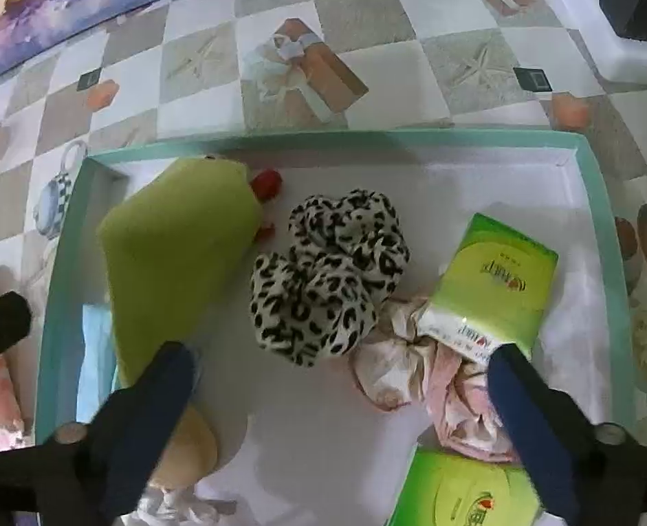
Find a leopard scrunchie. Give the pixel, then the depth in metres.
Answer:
[329, 275], 0.162 metres

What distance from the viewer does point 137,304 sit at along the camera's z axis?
15.0 cm

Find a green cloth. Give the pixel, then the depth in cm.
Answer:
[178,247], 16.6 cm

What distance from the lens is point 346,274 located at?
0.163 metres

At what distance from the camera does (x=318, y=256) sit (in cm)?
17.7

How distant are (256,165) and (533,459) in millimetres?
202

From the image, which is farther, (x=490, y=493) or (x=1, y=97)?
(x=1, y=97)

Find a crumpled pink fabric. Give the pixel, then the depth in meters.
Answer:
(425, 371), 0.172 meters

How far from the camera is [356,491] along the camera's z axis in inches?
7.08

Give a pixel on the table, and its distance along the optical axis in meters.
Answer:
[219,48], 0.277 meters

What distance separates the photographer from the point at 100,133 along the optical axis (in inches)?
10.68

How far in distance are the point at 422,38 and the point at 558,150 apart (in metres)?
0.124

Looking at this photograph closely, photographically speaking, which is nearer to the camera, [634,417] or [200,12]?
[634,417]

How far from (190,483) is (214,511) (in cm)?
2.0

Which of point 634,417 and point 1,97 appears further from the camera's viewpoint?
point 1,97

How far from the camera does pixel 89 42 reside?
1.031 ft

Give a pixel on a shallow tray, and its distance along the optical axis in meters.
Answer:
(597, 185), 0.181 meters

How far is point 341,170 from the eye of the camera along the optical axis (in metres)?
0.228

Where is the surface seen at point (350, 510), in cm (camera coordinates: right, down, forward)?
(1.2, 11.9, 17.7)

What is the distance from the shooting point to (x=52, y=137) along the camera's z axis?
0.281 meters

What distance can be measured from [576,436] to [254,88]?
261 millimetres

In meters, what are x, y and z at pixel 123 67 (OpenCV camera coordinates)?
(-0.165, -0.156, 0.290)
